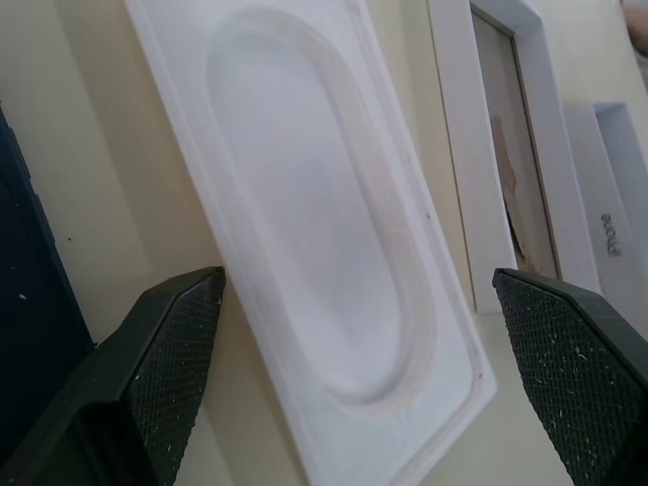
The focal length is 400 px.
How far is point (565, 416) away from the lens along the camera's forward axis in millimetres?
72

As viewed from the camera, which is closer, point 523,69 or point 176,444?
point 176,444

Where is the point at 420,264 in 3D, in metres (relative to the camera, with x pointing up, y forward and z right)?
(-0.008, 0.151, 0.036)

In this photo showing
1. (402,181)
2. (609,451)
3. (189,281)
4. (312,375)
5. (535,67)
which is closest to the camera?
(609,451)

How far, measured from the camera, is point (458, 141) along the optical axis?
0.192 m

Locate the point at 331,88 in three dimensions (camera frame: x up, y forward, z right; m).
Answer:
(0.057, 0.145, 0.002)

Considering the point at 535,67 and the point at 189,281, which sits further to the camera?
the point at 535,67

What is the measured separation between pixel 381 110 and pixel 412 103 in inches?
1.45

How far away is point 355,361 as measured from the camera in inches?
4.90

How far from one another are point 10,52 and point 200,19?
4.4 cm

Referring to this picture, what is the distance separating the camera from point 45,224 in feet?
0.258

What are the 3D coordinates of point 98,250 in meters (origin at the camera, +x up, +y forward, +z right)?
(-0.001, 0.087, -0.050)

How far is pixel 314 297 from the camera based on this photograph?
12.0 centimetres

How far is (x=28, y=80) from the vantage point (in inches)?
3.31

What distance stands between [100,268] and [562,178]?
10.13 inches

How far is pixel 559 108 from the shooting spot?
0.258 m

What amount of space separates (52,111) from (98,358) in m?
0.058

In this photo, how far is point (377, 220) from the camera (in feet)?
0.487

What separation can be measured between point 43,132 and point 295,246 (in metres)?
0.067

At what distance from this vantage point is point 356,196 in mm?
144

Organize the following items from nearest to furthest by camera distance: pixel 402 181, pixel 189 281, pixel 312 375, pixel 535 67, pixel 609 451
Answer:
1. pixel 609 451
2. pixel 189 281
3. pixel 312 375
4. pixel 402 181
5. pixel 535 67

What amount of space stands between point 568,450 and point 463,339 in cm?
8.7
